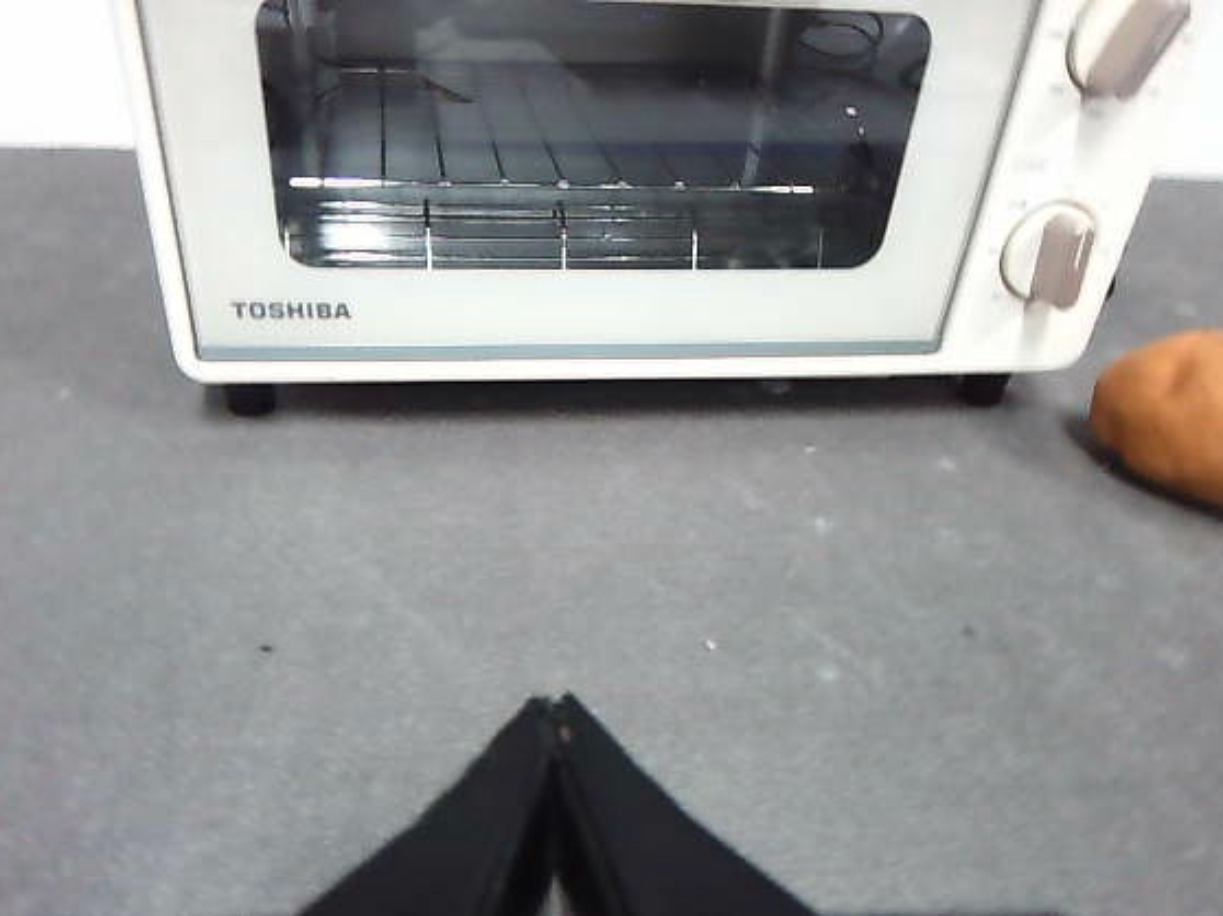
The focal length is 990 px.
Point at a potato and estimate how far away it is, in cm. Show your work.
Pixel: (1175, 417)
Endpoints: (1157, 340), (1157, 494)
Apparent span = 494 - 340 = 154 px
Actual span ≈ 6.1 cm
Distance = focal length · actual span / apparent span = 990 · 6.1 / 154 = 39.2 cm
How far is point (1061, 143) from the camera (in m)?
0.358
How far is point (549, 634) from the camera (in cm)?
30.4
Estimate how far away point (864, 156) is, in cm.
35.9
